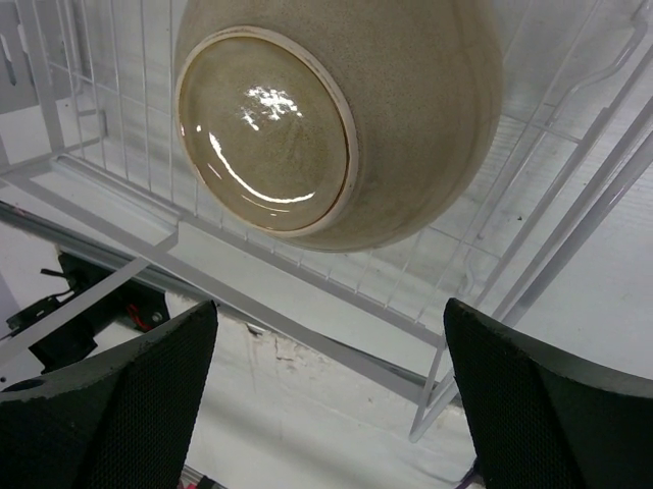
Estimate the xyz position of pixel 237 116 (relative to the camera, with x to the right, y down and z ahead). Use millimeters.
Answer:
(-42, -58, 173)

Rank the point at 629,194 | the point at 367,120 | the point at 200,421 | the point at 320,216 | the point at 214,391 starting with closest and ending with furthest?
the point at 367,120
the point at 320,216
the point at 629,194
the point at 214,391
the point at 200,421

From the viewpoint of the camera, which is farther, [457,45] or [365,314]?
[365,314]

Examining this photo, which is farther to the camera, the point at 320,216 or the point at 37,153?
the point at 37,153

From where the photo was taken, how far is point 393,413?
438 millimetres

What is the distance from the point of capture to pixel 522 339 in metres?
0.103

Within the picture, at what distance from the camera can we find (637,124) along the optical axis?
0.221 m

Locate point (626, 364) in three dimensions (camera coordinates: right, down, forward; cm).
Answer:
(22.1, 8.6, 30.0)

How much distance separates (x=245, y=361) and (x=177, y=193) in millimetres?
229

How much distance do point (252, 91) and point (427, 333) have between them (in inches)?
8.57

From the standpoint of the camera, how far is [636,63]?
0.678 feet

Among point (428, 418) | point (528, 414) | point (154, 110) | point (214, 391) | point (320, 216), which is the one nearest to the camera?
point (528, 414)

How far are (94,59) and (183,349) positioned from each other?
369 mm

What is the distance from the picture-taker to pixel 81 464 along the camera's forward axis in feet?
0.244

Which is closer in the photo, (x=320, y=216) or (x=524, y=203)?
(x=320, y=216)

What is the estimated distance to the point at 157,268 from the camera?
0.502 metres

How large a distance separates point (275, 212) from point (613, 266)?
230 mm

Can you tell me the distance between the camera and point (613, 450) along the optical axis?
65 millimetres

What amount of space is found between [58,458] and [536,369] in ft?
0.308

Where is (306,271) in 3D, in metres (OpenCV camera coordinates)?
(-0.023, 0.017, 0.334)

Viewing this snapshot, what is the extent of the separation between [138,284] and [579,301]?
49.0 cm

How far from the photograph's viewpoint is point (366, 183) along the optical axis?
169 millimetres

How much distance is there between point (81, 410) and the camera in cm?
7.4
